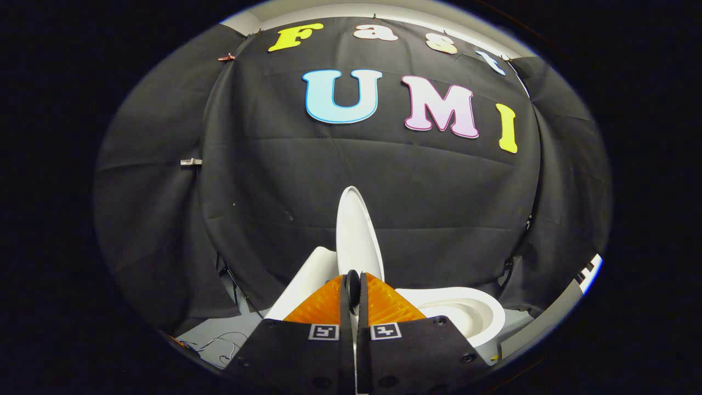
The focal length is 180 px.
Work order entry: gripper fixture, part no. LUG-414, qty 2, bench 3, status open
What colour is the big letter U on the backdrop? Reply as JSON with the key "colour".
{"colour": "light blue"}
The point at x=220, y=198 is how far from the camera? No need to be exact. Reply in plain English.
Looks like 669mm.
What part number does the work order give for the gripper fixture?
LUG-414
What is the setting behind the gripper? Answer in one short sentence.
It is an indoor space hung with dark cloth that has colourful letters on it.
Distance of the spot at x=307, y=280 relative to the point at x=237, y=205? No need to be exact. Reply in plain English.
Best guess: 589mm.
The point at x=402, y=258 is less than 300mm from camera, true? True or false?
False
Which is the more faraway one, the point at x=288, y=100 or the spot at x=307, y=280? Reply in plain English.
That's the point at x=288, y=100.
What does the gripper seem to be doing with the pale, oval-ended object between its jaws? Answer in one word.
Holding
